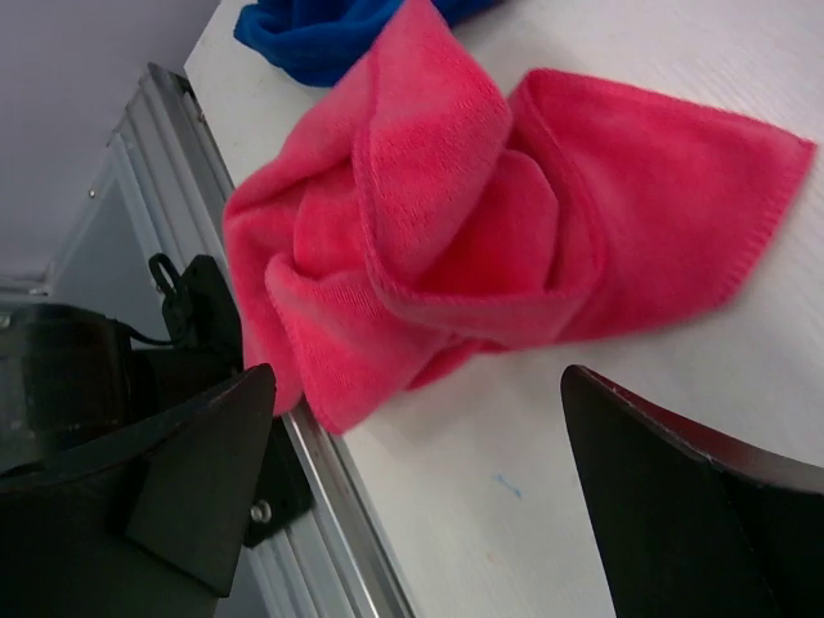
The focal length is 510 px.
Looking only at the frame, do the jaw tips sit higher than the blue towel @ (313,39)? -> No
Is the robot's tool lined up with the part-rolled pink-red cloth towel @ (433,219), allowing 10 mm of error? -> No
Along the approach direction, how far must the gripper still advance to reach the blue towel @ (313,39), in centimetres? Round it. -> About 18 cm
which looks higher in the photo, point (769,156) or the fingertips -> Point (769,156)
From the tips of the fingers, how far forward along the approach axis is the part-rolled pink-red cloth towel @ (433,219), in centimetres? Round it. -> About 4 cm
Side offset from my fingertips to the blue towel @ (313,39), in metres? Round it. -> 0.05 m to the left
